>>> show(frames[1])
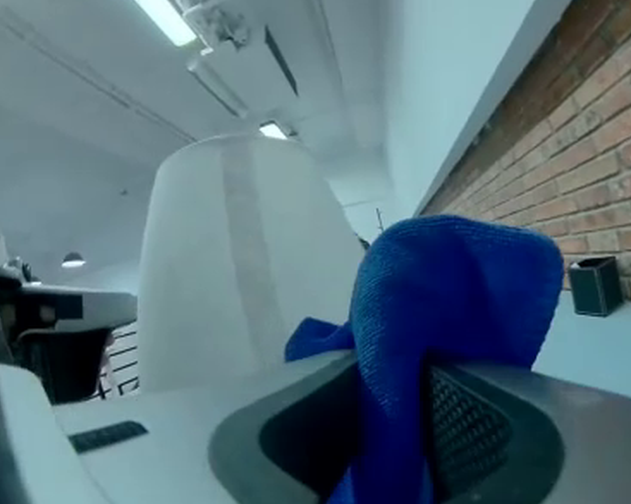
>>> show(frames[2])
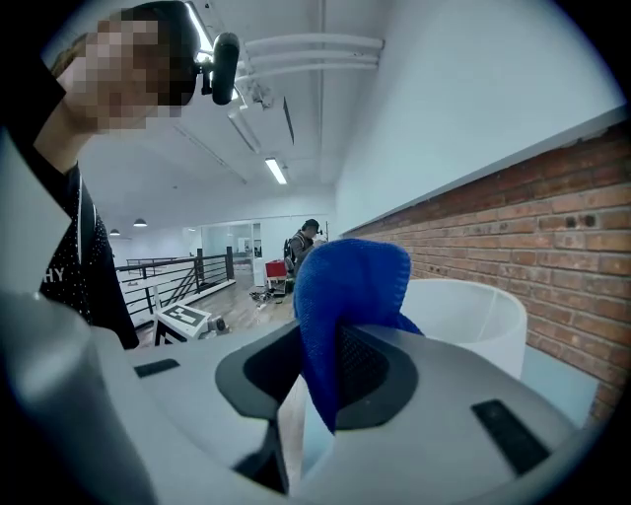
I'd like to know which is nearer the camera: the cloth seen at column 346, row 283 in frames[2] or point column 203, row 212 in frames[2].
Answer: The cloth seen at column 346, row 283 in frames[2].
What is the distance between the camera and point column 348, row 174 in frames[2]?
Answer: 2.567 metres.
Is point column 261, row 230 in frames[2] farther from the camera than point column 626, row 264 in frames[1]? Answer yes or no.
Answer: Yes.
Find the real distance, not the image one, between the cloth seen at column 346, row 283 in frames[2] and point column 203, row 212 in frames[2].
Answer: 5.832 metres.
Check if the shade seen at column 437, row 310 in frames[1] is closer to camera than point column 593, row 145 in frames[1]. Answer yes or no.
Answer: Yes.
